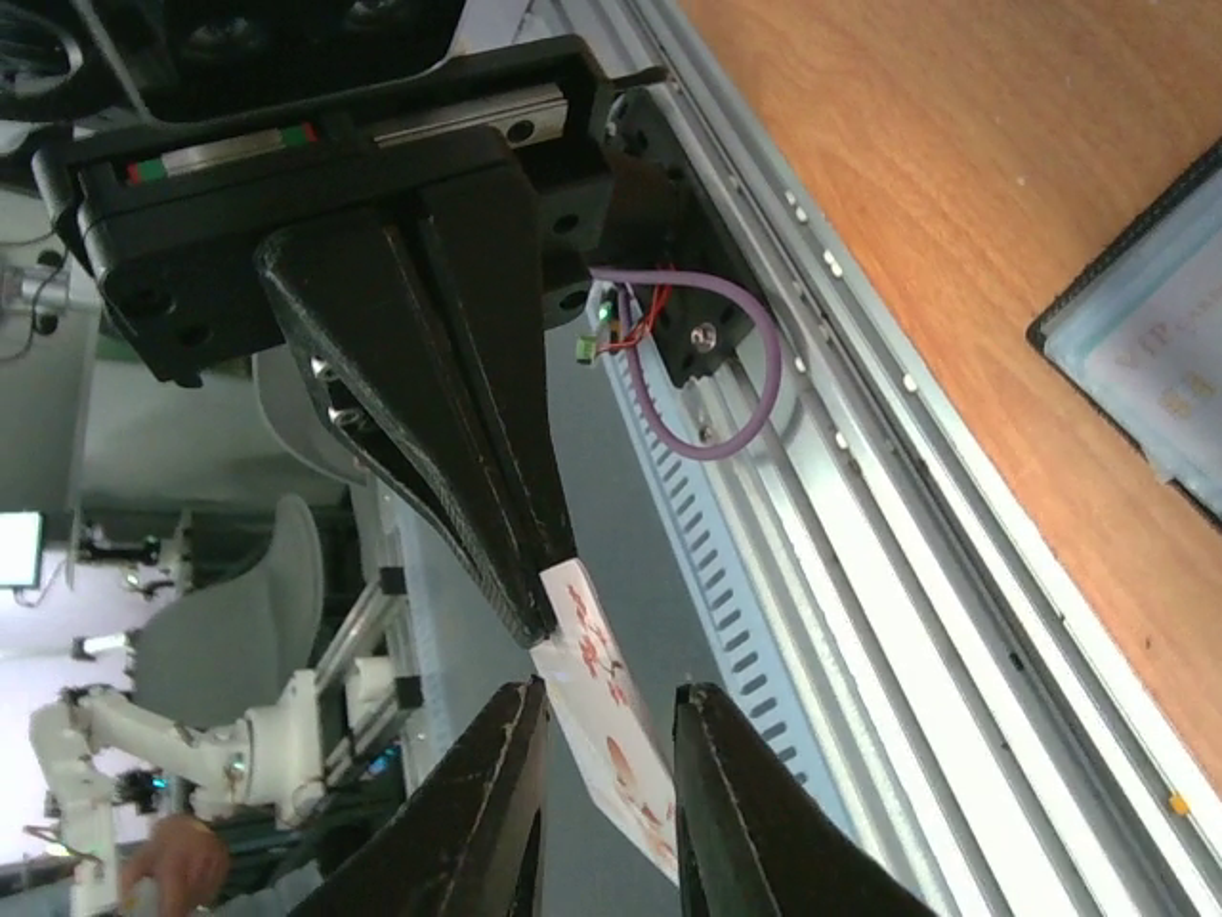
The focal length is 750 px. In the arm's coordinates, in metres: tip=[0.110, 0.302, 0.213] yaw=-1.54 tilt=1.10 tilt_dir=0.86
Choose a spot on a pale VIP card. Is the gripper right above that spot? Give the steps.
Pale VIP card: at (596, 705)
Where the gripper would land: (1216, 655)
Error right in the image ≈ -0.025 m
Error up in the image ≈ -0.002 m
Image right, in the arm's axes = (cos(yaw), sin(yaw)) = (cos(-1.54), sin(-1.54)) = (0.031, -1.000)
Image up, in the arm's axes = (-sin(yaw), cos(yaw)) = (1.000, 0.031)
Move = error right × image right + error up × image up = -0.025 × (0.031, -1.000) + (-0.002) × (1.000, 0.031) = (-0.003, 0.025) m
New position = tip + move = (0.110, 0.302) + (-0.003, 0.025) = (0.107, 0.327) m
Distance to move = √((-0.003)² + 0.025²) = 0.025 m
Lined up (within 0.02 m)? 0.025 ≥ 0.02, so no
